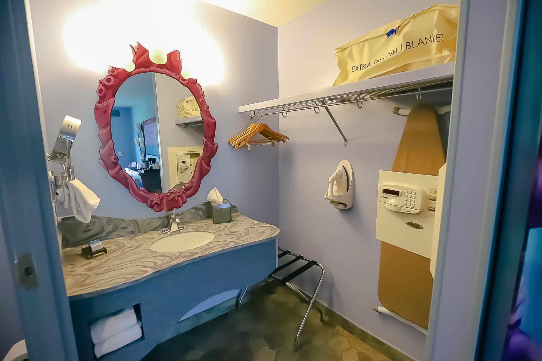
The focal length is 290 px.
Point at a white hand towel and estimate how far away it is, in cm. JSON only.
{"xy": [112, 325], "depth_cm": 130.4}
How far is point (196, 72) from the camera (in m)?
2.026
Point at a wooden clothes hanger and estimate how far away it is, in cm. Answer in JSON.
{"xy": [260, 131], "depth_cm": 216.5}
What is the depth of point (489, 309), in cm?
84.2
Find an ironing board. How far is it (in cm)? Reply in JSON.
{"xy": [396, 260], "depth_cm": 180.4}
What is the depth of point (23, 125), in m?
0.874
